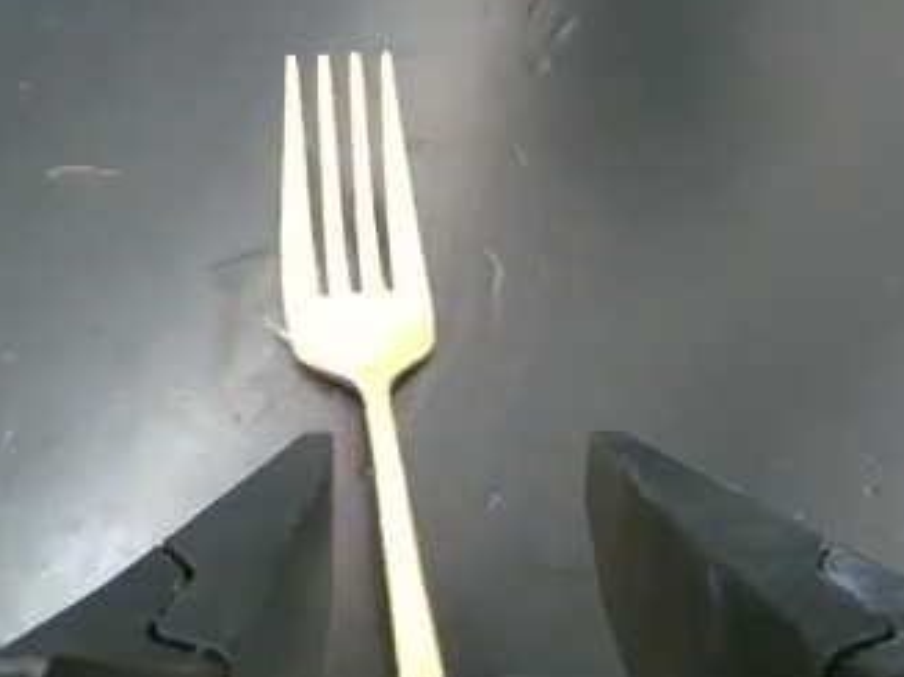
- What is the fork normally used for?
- It is used for picking up and eating food.
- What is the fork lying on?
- It is lying on a dark, smooth surface with scuffs and marks.
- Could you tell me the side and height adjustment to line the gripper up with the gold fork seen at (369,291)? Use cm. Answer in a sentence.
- In its own frame, the gripper should go toward the gold fork seen at (369,291) by 1.3cm left and 0.2cm up.
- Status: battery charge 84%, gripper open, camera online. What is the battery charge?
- The battery charge is 84%.
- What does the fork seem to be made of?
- Shiny gold-coloured metal
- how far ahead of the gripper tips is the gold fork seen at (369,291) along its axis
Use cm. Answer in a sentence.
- The fingertips would draw level with the gold fork seen at (369,291) after a forward move of 6.4cm.
